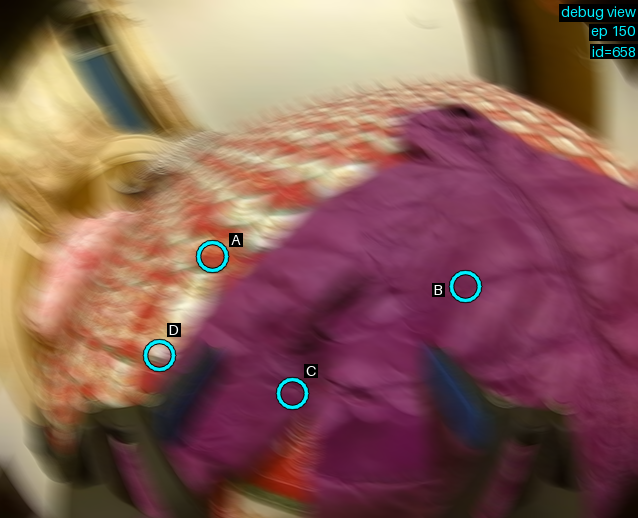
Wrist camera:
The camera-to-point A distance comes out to 34.5 cm.
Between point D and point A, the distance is 16.7 cm.
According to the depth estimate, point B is 15.0 cm from the camera.
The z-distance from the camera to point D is 23.9 cm.
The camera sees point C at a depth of 15.7 cm.
